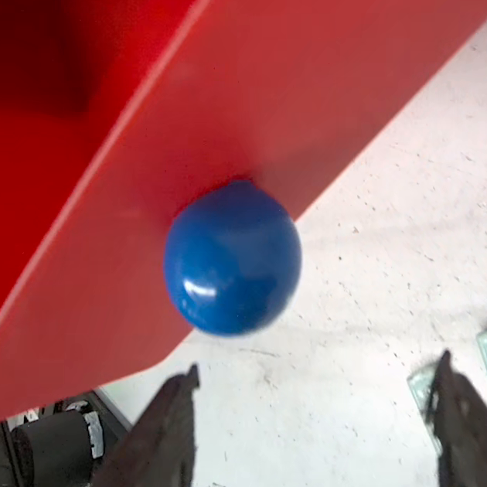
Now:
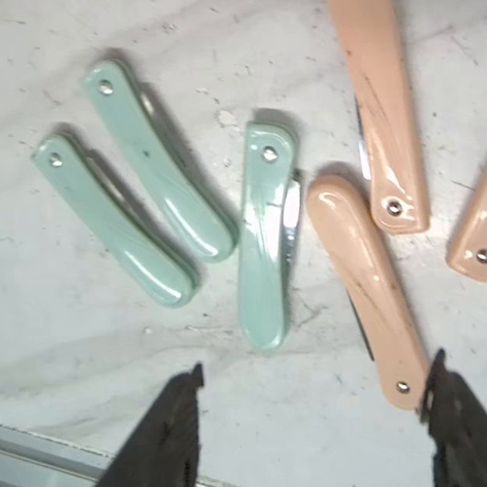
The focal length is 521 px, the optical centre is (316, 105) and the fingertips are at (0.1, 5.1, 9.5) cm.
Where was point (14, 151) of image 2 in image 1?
[386, 359]
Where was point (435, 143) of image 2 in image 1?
out of view
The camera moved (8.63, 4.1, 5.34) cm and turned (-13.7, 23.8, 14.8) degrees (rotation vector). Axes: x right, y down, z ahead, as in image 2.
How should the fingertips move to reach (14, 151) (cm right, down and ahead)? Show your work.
Same point in image 1: (386, 359)
Lens distortion: small
With the camera's turn undone = (386, 359) rotated by (13.7, -23.8, -14.8) degrees = (214, 223)
Disparity in x = 214 − 14 = 200 px
Pixels from centre = 214 − 316 = -102 px
Depth = (focal length × move right − pixels from centre × move ahead) / disparity = (521 × 8.63 − (-102) × 5.34) / 200 = (4496.23 − (-544.68)) / 200 = 5040.91 / 200 = 25.2 cm
Right of the camera ≈ -14.6 cm
Down from the camera ≈ 2.0 cm
Offset = (right, down, depth) − fingertips = (-14.6, 2.0, 25.2) − (0.1, 5.1, 9.5) = (-14.7, -3.1, 15.7) cm
Is that point where the fingertips would close? no
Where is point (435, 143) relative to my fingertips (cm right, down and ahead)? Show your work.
Same point in image 1: out of view, so can't triangulate
Estimated depth ≈ 20.1 cm
Right of the camera = (x − centre x) × depth / focal length = (435 − 316) × 20.1 / 521 = 4.6 cm
Down from the camera = (y − centre y) × depth / focal length = (143 − 105) × 20.1 / 521 = 1.5 cm
Offset = (right, down, depth) − fingertips = (4.6, 1.5, 20.1) − (0.1, 5.1, 9.5) = (4.5, -3.6, 10.6) cm
Is that point where the fingertips would close? no
